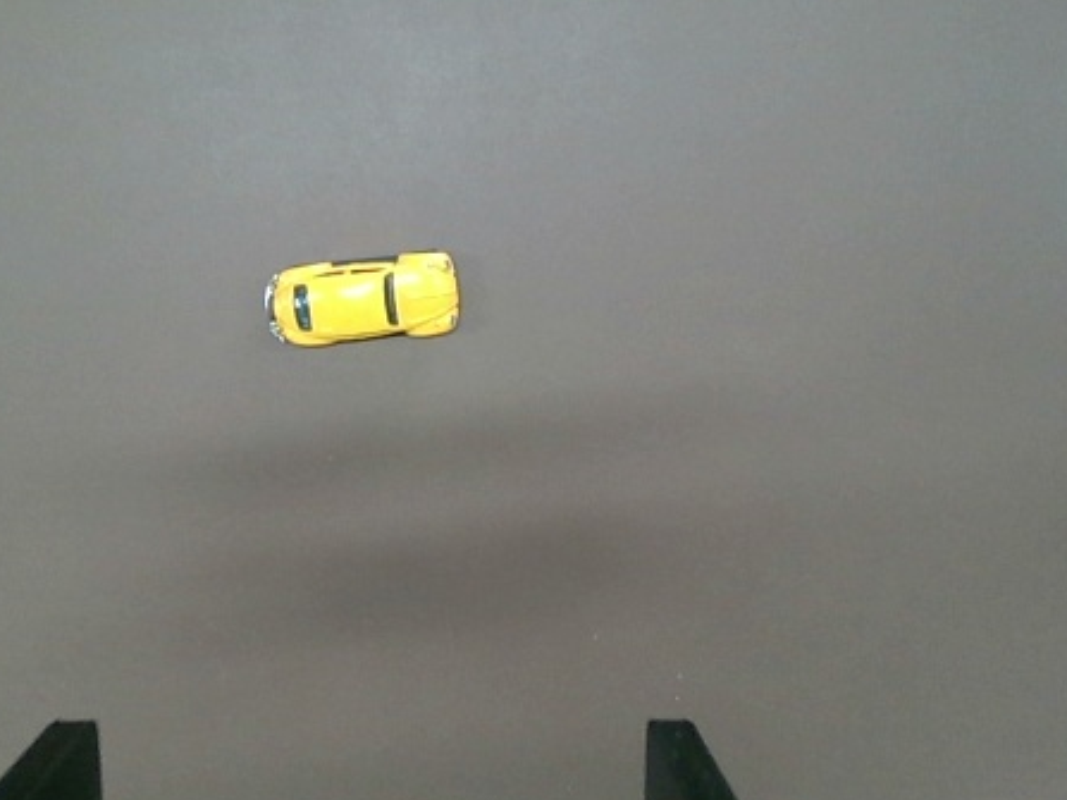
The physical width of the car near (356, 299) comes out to 4.5 cm.
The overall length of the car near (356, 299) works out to 11.1 cm.
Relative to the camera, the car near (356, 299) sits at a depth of 51.7 cm.
